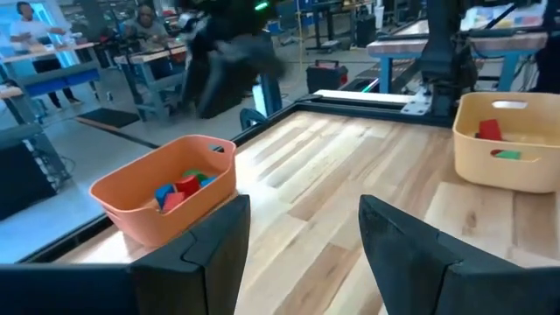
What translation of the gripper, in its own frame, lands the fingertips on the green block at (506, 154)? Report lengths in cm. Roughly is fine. Move the gripper 28 cm to the right, 6 cm down and 25 cm forward.
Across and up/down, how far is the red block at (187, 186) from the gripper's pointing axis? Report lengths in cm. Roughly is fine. The sideways and vertical offset from the gripper's axis to the red block at (187, 186) is 17 cm to the left and 15 cm down.
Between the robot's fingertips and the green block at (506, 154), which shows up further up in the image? The green block at (506, 154) is further up in the image.
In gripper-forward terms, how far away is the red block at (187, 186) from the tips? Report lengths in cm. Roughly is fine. Close to 34 cm.
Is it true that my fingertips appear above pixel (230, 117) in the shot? No.
